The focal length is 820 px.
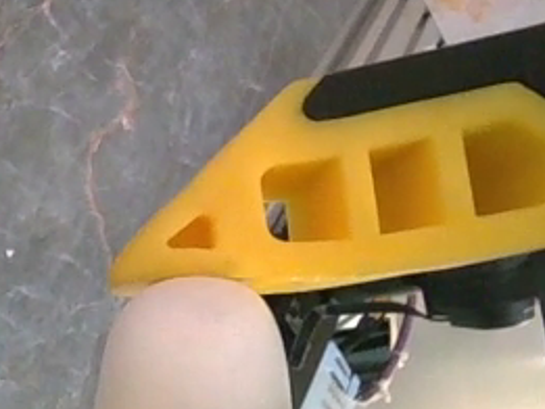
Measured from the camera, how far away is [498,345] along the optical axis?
0.651 m

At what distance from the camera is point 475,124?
10.0cm

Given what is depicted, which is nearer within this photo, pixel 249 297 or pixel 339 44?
pixel 249 297

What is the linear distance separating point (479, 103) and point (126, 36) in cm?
32.6

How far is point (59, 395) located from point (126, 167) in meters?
0.112

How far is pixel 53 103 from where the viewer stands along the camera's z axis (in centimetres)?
35.6

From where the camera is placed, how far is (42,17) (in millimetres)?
359

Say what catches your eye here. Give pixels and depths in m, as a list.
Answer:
- charging case [186,366]: 0.082 m

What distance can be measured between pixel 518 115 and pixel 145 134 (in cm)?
31.6

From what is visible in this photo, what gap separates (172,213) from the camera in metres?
0.105

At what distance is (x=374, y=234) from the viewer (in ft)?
0.331

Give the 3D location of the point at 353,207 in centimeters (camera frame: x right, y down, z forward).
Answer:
(1.0, 0.0, 10.1)

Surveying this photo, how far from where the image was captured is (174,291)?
3.55 inches

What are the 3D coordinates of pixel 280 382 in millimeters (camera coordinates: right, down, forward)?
(1, 19, 90)

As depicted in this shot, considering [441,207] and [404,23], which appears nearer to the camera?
[441,207]

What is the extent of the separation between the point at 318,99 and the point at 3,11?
27.6cm

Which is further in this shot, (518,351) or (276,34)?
(518,351)

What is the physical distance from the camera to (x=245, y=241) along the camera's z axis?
10.3 centimetres
